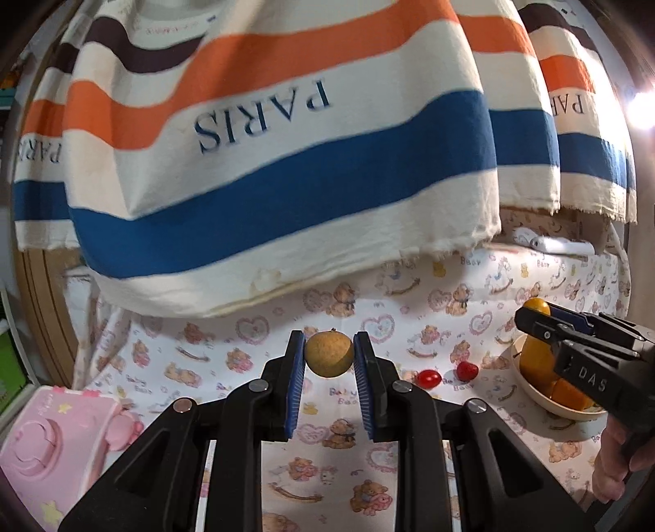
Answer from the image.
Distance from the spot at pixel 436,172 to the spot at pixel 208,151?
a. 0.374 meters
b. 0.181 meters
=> b.
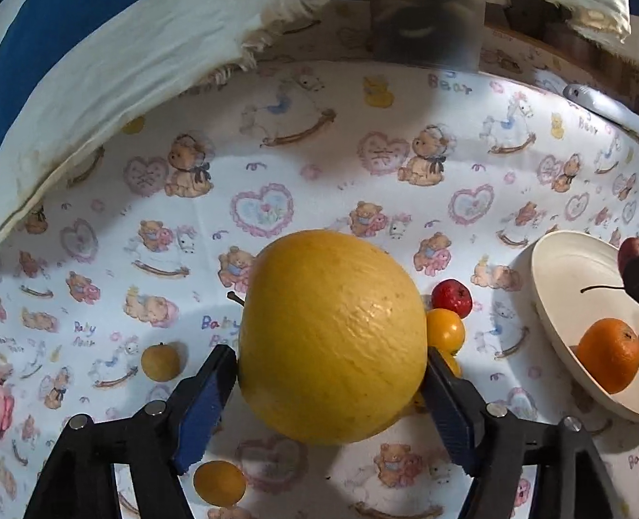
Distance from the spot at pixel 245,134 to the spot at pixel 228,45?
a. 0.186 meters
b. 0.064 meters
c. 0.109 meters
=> b.
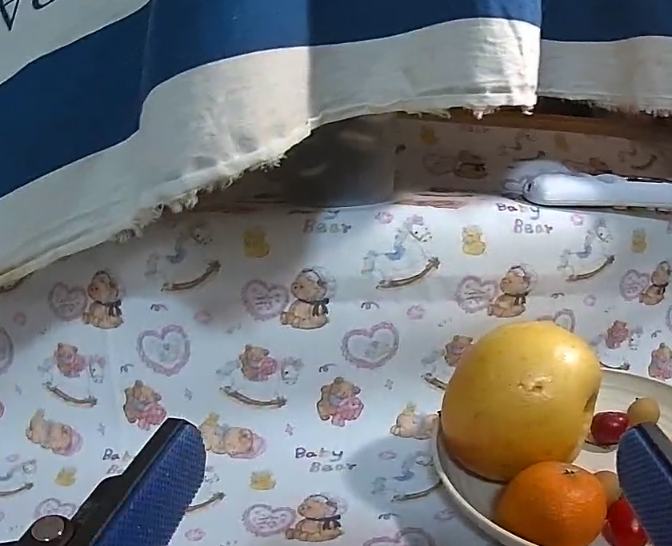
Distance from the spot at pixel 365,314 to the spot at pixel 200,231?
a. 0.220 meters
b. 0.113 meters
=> b.
